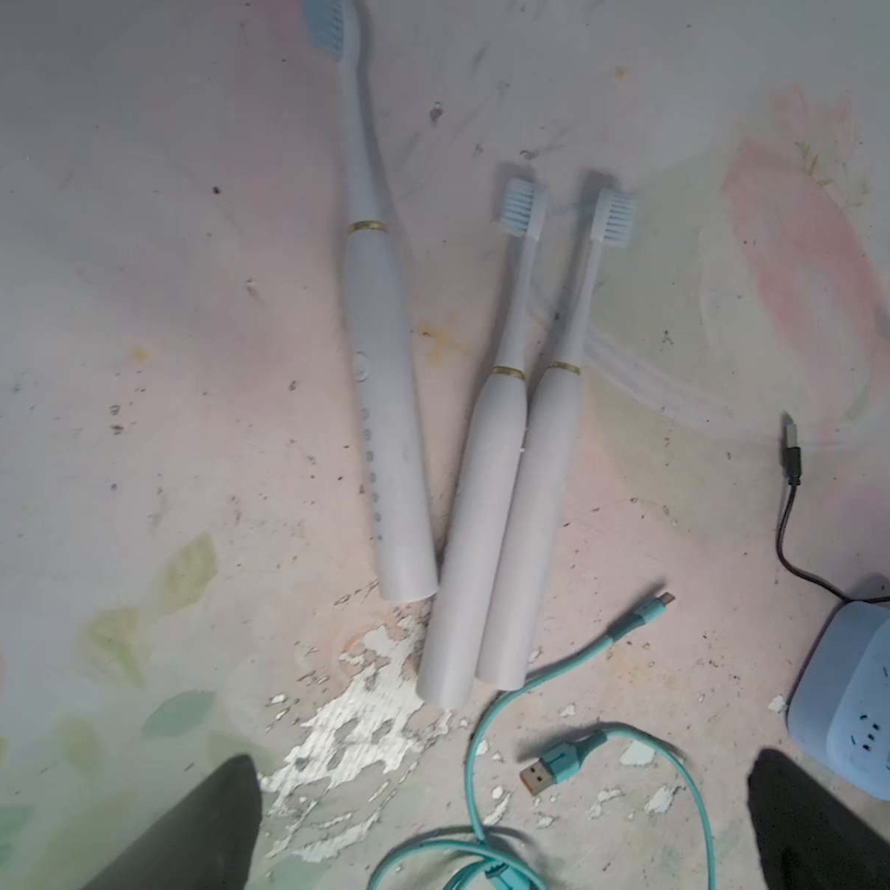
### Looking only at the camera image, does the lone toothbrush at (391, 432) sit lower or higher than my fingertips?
In the camera image, the lone toothbrush at (391, 432) appears higher than the fingertips.

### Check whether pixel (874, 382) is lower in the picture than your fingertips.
No.

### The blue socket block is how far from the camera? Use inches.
Roughly 11.5 in from the viewpoint.

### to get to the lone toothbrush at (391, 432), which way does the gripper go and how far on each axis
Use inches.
1.7 in to the left, 0.6 in up and 4.7 in forward in the hand's frame.

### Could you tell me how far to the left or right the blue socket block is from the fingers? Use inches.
Looks like 8.7 in to the right.

